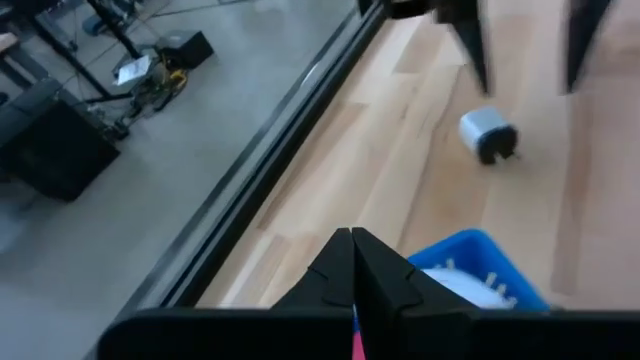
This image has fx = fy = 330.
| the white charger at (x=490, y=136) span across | 30 millimetres |
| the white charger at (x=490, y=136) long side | 44 millimetres |
